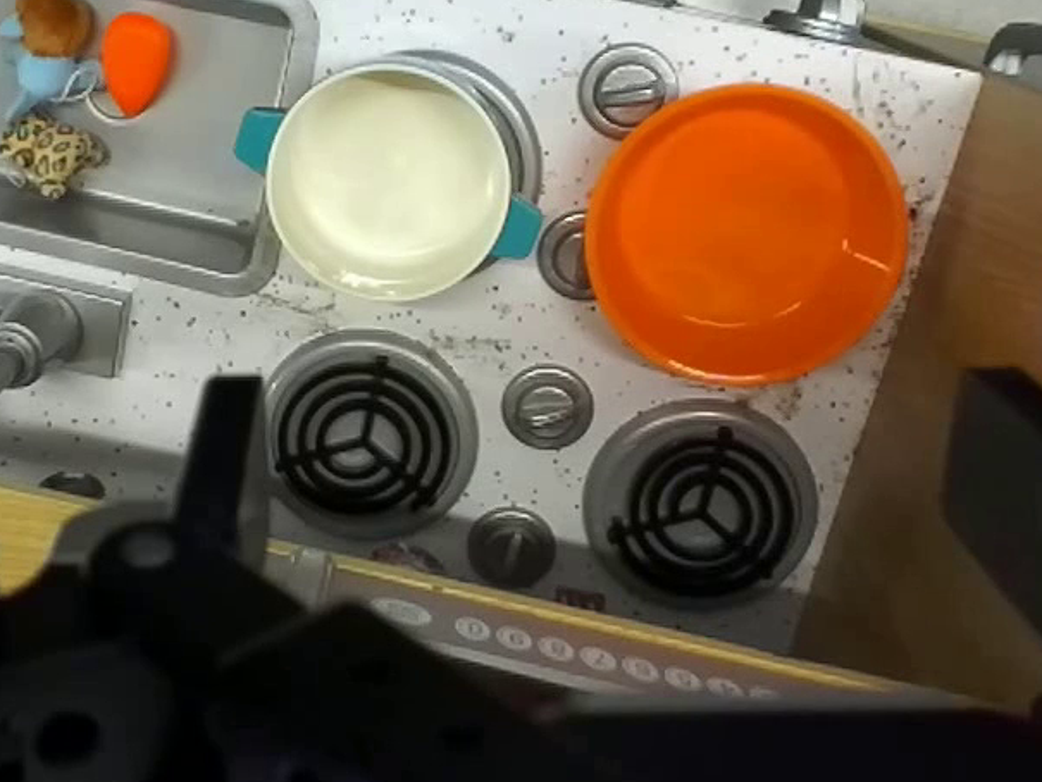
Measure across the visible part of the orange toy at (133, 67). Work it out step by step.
Real size: about 5.9 cm
Opposite edges: (122, 113), (146, 16)
Apparent size = sqrt((146 - 122)^2 + (113 - 16)^2) = 100 px
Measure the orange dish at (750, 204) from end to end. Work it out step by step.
Real size: about 16.2 cm
Opposite edges: (586, 235), (906, 235)
Apparent size = 906 - 586 = 320 px
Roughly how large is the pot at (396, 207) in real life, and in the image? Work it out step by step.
Real size: about 13.1 cm
Opposite edges: (276, 232), (504, 134)
Apparent size = sqrt((504 - 276)^2 + (232 - 134)^2) = 248 px
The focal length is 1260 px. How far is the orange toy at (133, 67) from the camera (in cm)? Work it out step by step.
Distance from the camera = focal length * real size / apparent size = 1260 * 5.9 / 100 = 74.3 cm
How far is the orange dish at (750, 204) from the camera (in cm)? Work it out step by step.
Distance from the camera = focal length * real size / apparent size = 1260 * 16.2 / 320 = 63.8 cm
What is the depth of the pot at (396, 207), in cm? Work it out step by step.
Distance from the camera = focal length * real size / apparent size = 1260 * 13.1 / 248 = 66.6 cm
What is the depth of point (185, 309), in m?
0.763
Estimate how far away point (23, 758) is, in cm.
9.4
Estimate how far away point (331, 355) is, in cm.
72.8
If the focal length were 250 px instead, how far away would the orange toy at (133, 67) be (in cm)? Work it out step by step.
Distance from the camera = focal length * real size / apparent size = 250 * 5.9 / 100 = 14.8 cm
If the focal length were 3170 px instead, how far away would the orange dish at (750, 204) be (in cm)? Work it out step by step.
Distance from the camera = focal length * real size / apparent size = 3170 * 16.2 / 320 = 160.5 cm
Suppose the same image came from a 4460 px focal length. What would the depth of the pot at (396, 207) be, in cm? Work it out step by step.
Distance from the camera = focal length * real size / apparent size = 4460 * 13.1 / 248 = 235.6 cm
